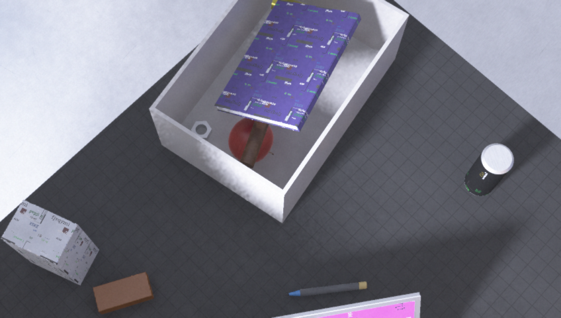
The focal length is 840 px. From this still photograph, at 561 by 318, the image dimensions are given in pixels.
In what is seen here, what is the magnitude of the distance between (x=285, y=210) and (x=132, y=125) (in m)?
0.332

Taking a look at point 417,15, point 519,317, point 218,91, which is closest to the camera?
point 519,317

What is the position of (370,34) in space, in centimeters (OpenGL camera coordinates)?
(16.3, 22.7, -153.5)

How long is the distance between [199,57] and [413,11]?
3.435 feet

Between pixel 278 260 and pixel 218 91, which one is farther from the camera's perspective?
pixel 218 91

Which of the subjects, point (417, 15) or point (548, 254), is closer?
point (548, 254)

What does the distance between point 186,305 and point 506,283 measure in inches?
21.51

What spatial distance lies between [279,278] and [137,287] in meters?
0.239

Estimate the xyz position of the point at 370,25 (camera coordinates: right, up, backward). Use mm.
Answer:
(162, 239, -1507)

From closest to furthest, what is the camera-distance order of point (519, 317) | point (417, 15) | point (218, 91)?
point (519, 317)
point (218, 91)
point (417, 15)

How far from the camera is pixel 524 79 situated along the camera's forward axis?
223.6 centimetres

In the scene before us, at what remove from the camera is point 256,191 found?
4.553 feet

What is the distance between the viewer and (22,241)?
1275 mm

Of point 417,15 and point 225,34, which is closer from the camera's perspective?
point 225,34

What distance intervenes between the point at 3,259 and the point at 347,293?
59.1cm

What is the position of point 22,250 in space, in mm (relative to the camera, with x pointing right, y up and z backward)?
(-401, -142, -1308)

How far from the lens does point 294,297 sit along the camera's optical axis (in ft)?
4.681

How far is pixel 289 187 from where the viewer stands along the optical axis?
4.306ft

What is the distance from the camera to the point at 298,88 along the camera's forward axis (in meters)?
1.352

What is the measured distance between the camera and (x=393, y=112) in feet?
5.049

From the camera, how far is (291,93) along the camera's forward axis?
1351 mm

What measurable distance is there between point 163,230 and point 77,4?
1.051 m

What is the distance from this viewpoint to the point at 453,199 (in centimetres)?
148.7
